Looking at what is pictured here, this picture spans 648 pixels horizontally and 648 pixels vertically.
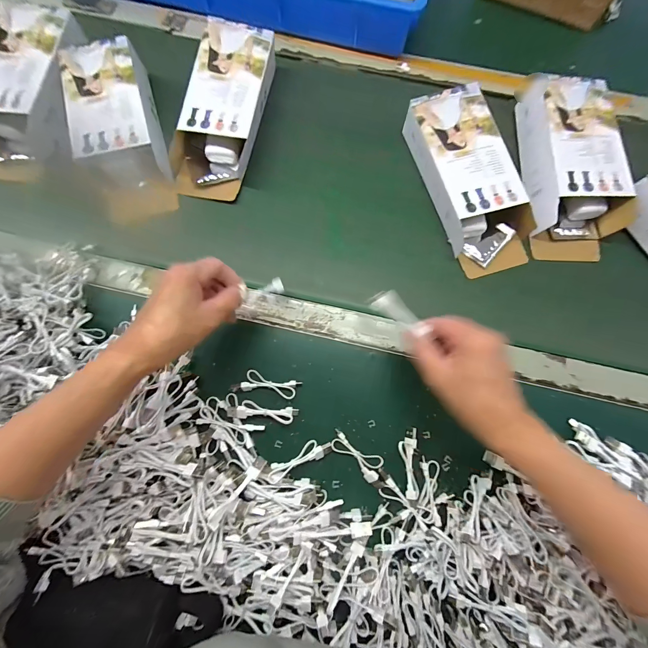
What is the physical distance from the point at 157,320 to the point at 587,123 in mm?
581

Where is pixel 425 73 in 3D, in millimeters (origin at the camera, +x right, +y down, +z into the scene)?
(164, -405, 480)

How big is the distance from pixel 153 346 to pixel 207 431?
140 mm

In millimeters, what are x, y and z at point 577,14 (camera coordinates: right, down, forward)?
(412, -504, 483)

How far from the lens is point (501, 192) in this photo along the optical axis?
0.380 m

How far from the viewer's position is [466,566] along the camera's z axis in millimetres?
307

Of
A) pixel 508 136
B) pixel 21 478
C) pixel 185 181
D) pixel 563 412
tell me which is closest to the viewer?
pixel 21 478

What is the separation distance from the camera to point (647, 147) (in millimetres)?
527

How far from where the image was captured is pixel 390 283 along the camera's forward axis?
1.794ft

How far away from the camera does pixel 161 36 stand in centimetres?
50.7

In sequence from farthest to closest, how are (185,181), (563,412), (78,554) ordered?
(185,181) → (563,412) → (78,554)

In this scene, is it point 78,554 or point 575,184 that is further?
point 575,184

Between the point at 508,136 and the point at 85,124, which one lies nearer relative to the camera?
the point at 85,124

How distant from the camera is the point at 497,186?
0.381 meters

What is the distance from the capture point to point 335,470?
1.138 ft

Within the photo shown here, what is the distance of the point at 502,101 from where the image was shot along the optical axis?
1.545 ft

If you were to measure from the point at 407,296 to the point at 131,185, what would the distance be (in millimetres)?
463

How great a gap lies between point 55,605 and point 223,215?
0.450m

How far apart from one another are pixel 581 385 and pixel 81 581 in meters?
0.576

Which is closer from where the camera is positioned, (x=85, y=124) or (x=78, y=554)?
(x=78, y=554)

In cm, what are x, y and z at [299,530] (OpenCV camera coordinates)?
(-2.5, 21.0, 30.3)

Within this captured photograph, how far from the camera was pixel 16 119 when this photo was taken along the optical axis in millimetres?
407

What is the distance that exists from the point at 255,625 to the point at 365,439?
0.687 feet
